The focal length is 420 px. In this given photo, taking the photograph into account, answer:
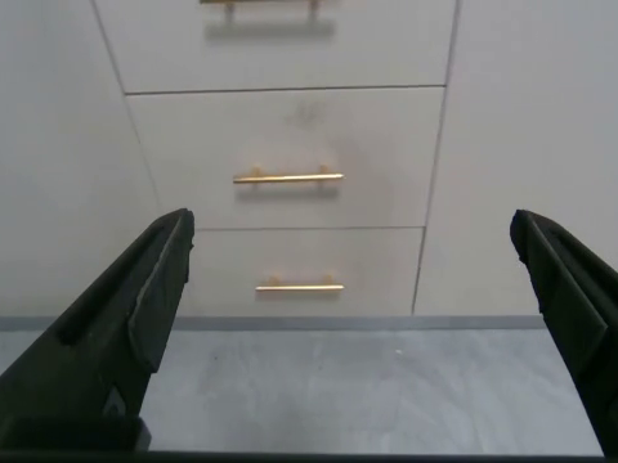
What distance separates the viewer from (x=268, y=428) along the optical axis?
0.711 meters

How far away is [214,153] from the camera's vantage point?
59.5cm

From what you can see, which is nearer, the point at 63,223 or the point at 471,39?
the point at 471,39

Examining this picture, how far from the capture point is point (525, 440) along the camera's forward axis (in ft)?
2.181

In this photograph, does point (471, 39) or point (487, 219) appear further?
point (487, 219)

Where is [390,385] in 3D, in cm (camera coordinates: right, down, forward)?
(15.1, 28.3, 76.3)

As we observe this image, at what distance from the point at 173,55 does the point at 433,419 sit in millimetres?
681

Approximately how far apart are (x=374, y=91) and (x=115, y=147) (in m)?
0.363

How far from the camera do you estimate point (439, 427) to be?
0.694 m

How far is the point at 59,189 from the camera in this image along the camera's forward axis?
2.122 feet

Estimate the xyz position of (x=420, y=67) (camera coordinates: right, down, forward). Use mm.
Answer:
(138, -203, 512)

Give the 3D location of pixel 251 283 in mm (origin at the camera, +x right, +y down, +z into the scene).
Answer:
(-105, 97, 780)

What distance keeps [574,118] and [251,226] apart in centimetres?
49.4

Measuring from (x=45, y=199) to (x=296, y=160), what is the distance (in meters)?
0.399

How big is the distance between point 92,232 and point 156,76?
0.313 metres

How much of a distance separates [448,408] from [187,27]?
70.6cm

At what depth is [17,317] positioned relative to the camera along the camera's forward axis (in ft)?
2.865

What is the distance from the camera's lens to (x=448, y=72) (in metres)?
0.518

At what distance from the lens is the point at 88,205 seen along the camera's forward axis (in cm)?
66.4

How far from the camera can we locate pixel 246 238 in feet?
2.308
